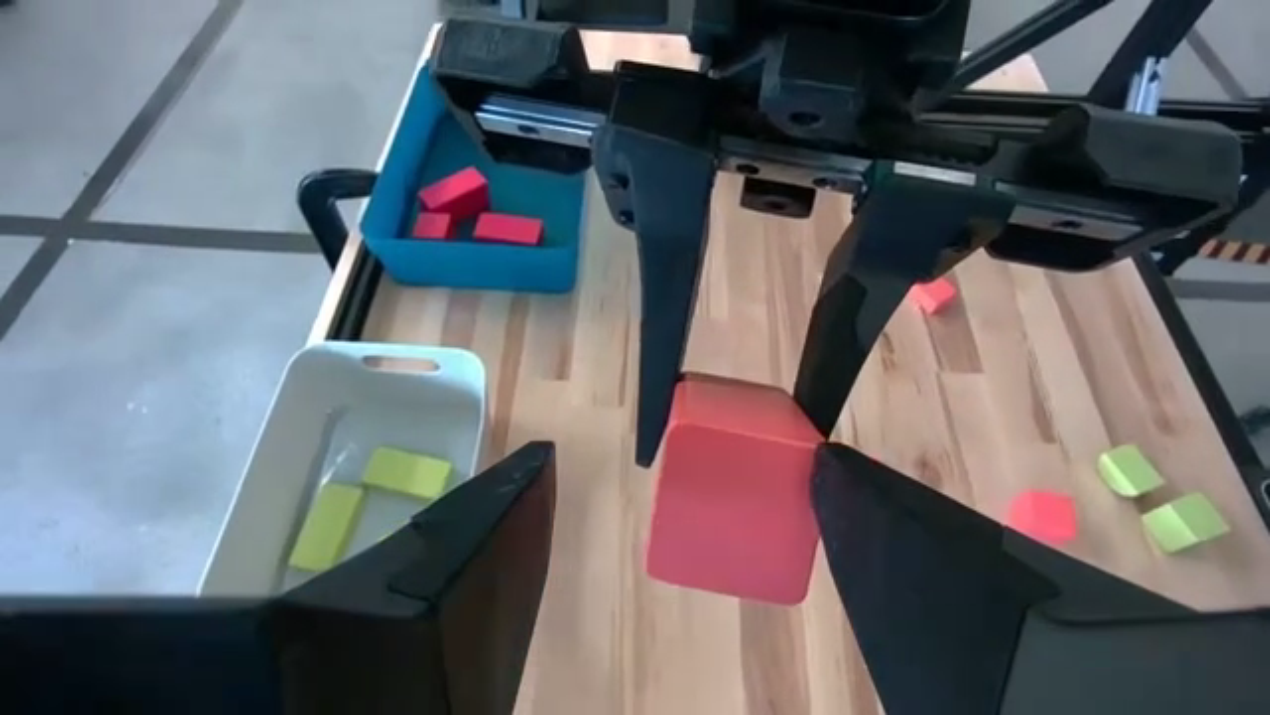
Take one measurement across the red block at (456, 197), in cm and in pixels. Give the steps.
Physical span ≈ 6.0 cm
Endpoints: (429, 210), (486, 184)
Span in pixels = √((486 - 429)² + (210 - 184)²) = 63 px
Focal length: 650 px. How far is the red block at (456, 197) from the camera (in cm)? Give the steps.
Distance from the camera = focal length × physical span / span in pixels = 650 × 6.0 / 63 = 61.9 cm
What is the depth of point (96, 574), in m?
1.25
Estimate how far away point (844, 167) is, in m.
0.17
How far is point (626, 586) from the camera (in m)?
0.45
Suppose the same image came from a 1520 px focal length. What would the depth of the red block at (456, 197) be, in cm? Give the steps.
Distance from the camera = focal length × physical span / span in pixels = 1520 × 6.0 / 63 = 144.8 cm
